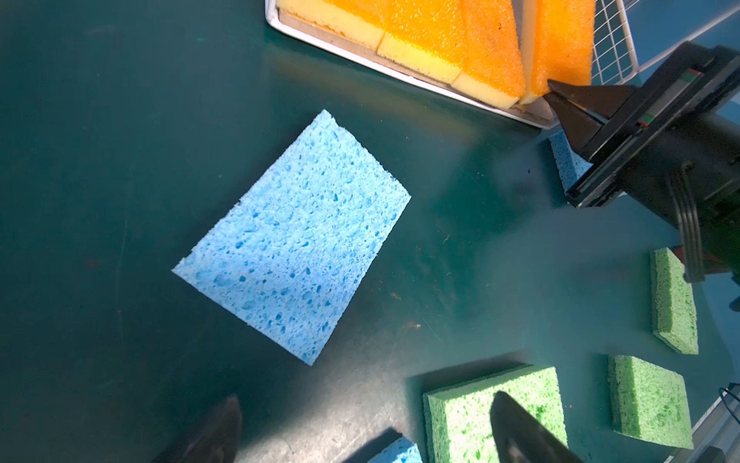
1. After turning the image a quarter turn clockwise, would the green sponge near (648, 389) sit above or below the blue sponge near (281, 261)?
below
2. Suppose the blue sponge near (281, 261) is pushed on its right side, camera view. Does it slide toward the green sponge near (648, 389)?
no
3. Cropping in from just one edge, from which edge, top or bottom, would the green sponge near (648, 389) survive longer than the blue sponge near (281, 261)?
top
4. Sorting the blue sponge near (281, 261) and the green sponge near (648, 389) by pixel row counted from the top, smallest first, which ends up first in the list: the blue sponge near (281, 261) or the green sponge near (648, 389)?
the blue sponge
